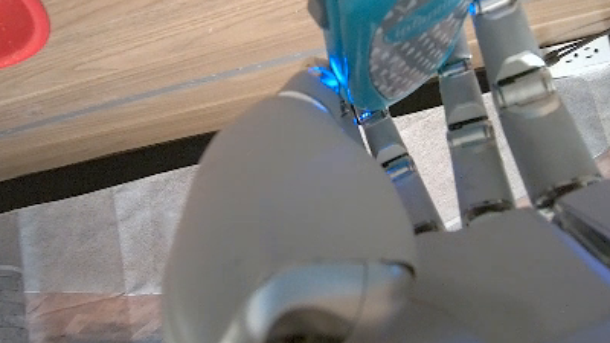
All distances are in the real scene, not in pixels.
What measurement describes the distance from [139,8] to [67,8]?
0.154ft

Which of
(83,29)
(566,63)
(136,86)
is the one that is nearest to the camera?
(83,29)

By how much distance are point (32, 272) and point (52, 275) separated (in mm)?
49

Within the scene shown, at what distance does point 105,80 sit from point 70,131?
0.218 m

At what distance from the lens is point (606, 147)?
1.627ft

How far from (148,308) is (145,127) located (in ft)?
1.056

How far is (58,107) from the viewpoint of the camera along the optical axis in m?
0.452

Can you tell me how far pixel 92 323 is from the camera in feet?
2.349

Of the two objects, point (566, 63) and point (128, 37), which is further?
point (566, 63)

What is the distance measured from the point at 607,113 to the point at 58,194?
1044mm

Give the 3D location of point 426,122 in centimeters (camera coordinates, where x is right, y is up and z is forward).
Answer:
(20.9, 7.7, 55.9)

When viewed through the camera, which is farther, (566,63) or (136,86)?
(566,63)

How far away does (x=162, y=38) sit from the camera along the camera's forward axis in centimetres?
32.1

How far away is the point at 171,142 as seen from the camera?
0.708 meters

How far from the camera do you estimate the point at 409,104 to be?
0.608 metres

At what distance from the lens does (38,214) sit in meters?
0.753

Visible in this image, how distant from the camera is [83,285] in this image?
72.3 cm

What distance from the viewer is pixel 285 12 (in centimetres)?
30.4

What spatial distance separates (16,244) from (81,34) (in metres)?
0.668

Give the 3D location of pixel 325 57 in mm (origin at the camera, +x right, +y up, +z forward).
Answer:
(27, 131, 412)

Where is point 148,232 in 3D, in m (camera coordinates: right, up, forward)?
(-0.297, -0.106, 0.691)

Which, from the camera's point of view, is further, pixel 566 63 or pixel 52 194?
pixel 52 194

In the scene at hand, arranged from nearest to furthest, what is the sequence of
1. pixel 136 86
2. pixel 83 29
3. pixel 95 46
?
pixel 83 29 < pixel 95 46 < pixel 136 86
